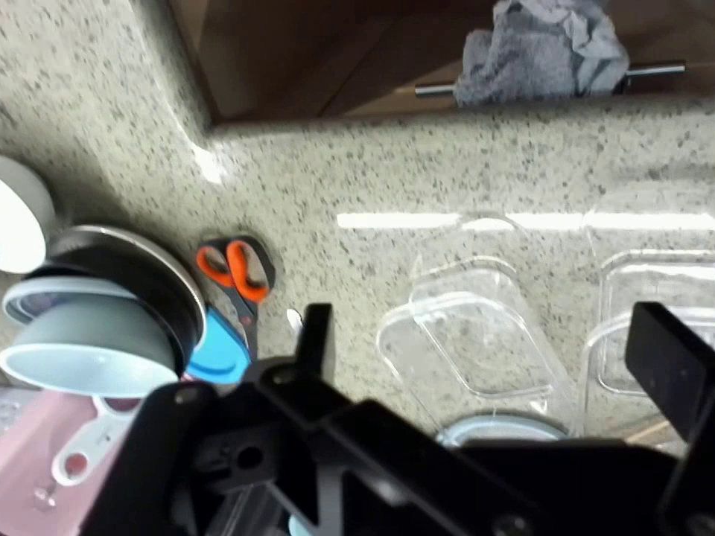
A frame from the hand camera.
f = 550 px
Tell me the distance from the viewpoint to the spot at (475, 350). [cm] Roughly is fine.
Answer: 51 cm.
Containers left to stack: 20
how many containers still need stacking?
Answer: There are 20 containers left to stack.
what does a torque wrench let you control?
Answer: How tightly a fastener is turned
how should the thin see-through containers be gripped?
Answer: Gently by the rim, low force
I'm checking: the surface at (620, 358) further than 30 cm from the camera? (yes/no)
Answer: Yes.
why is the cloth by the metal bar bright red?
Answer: It isn't red, the cloth by the bar is grey.
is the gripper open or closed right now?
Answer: Open, jaws wide apart
How much further from the lens than the surface at (156, 493) is the surface at (351, 306) in cm? Roughly is fine.
Answer: 44 cm.
